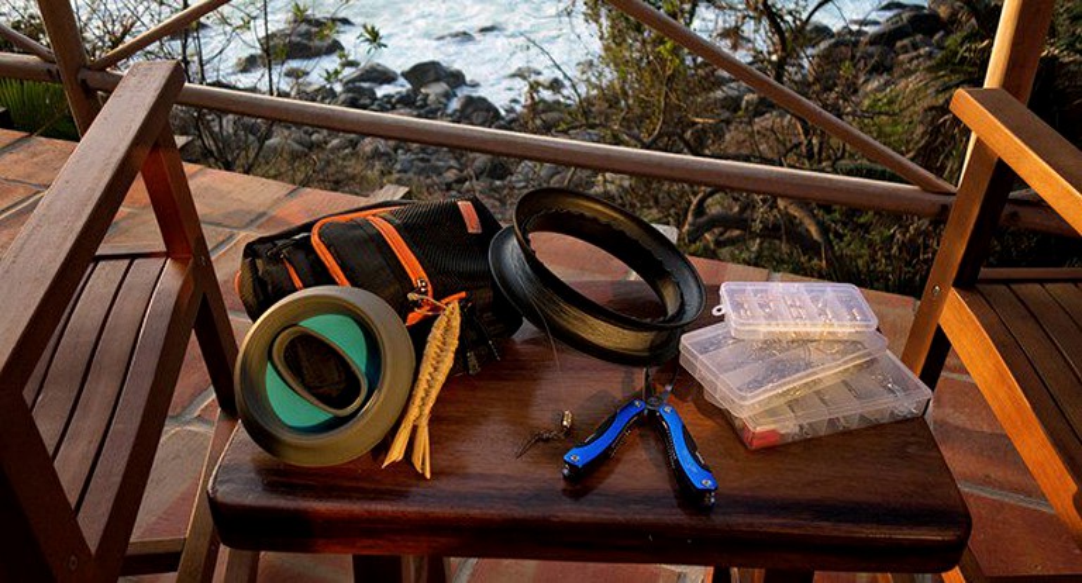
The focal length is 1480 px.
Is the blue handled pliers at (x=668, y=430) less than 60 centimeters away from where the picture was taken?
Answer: Nope
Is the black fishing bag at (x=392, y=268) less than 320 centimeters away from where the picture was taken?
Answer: Yep
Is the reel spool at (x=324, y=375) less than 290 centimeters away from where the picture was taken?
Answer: Yep
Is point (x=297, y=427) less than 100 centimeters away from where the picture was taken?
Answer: Nope
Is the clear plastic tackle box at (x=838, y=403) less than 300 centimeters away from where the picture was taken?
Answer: Yep
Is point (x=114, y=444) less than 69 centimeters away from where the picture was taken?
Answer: Nope
